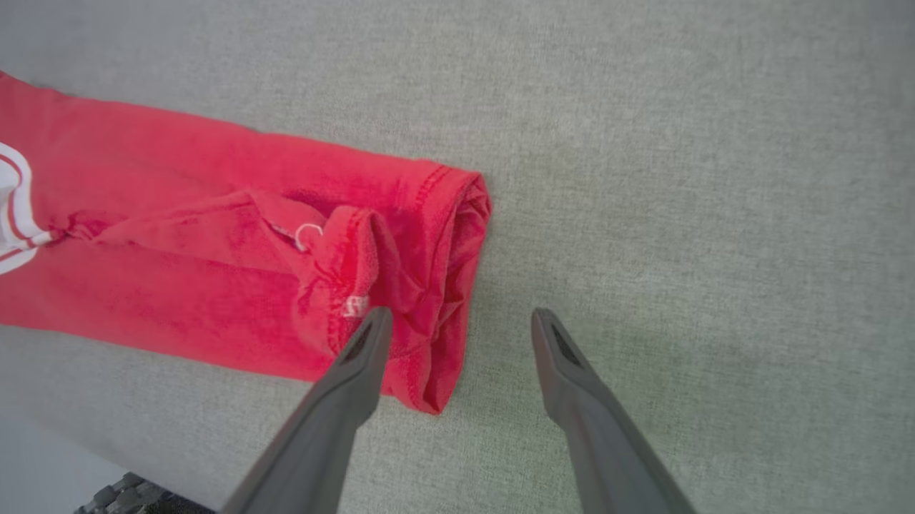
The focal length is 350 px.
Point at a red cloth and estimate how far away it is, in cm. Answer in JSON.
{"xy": [208, 240], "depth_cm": 16.6}
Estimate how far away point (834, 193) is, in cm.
14.1
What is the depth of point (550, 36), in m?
0.18
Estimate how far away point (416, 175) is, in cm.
14.7
